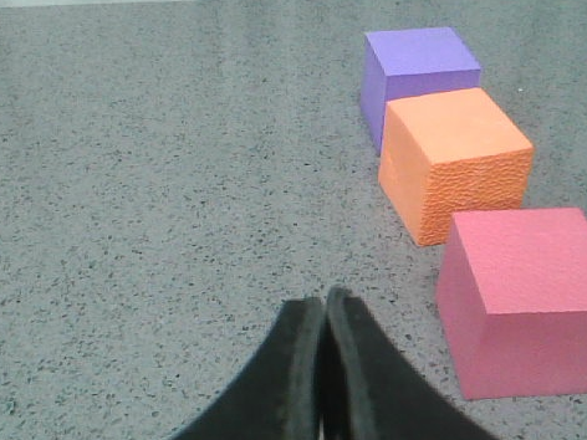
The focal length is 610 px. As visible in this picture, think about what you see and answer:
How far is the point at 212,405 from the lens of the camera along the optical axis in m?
0.080

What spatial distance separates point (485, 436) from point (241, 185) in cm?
31.9

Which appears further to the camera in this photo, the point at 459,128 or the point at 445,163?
the point at 459,128

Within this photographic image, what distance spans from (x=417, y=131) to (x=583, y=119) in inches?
7.16

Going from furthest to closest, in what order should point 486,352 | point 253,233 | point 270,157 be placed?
point 270,157, point 253,233, point 486,352

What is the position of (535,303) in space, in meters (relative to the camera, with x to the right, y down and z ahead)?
(0.093, 0.032, 0.232)

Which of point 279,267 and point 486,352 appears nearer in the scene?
point 486,352

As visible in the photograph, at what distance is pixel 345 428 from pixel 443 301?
0.720 feet

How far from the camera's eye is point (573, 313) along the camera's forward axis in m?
0.231

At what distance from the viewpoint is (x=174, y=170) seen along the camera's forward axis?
0.394 meters

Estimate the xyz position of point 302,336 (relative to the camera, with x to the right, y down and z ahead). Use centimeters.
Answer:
(0.2, 1.9, 10.2)

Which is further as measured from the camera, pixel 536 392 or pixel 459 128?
pixel 459 128

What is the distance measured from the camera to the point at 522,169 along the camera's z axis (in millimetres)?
316

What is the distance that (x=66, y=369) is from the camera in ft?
0.938

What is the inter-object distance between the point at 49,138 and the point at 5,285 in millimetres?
134

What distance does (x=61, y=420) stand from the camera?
0.267 m

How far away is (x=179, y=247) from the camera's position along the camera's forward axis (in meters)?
0.343

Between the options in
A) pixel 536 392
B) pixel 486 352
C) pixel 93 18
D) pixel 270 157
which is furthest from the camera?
pixel 93 18

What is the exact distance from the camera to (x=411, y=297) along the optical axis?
0.312 metres

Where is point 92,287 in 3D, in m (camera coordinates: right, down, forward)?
(-0.103, 0.035, 0.323)

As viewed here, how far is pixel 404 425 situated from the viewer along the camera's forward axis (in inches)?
2.91

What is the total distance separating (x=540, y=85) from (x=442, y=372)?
0.938 feet

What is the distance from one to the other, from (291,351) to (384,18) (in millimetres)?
516
